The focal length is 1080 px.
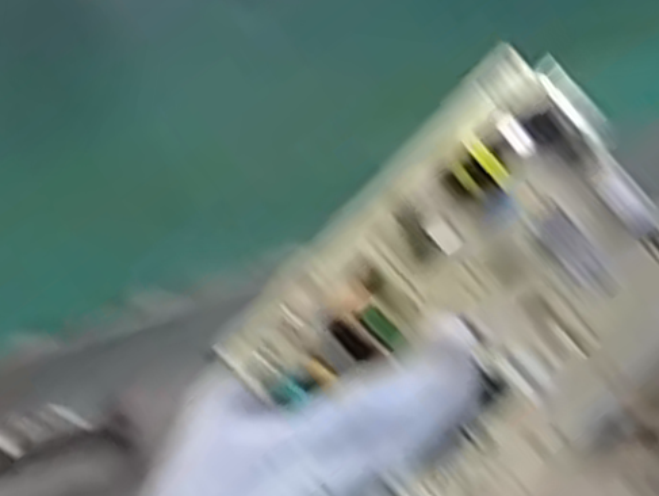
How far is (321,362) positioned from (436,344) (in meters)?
0.033

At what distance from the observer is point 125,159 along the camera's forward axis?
0.668 meters

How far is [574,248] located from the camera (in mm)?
356

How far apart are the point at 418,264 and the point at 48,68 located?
39.0 cm

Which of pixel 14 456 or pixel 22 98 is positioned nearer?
pixel 14 456

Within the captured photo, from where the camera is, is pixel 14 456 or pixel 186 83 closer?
pixel 14 456

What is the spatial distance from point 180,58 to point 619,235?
1.269 feet

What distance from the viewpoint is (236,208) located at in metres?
0.678

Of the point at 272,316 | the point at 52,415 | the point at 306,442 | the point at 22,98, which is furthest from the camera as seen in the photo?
the point at 22,98

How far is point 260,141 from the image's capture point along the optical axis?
68.6cm

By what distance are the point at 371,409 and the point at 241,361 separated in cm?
4.6

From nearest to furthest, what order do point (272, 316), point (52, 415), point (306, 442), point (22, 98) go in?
point (306, 442), point (272, 316), point (52, 415), point (22, 98)

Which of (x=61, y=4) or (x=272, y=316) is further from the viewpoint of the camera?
(x=61, y=4)

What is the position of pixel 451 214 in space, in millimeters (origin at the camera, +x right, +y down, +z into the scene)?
(39, -11, 345)

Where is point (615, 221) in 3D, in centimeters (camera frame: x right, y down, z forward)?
(9.5, -0.9, 36.2)

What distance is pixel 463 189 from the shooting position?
13.53 inches

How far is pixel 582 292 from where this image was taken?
1.169ft

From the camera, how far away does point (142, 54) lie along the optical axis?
2.194 ft

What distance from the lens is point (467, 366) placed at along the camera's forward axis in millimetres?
310

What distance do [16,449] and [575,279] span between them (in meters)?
0.261

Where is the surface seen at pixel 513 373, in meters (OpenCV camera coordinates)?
(0.058, 0.039, 0.346)

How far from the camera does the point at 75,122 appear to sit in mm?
660

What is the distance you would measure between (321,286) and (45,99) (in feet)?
1.256
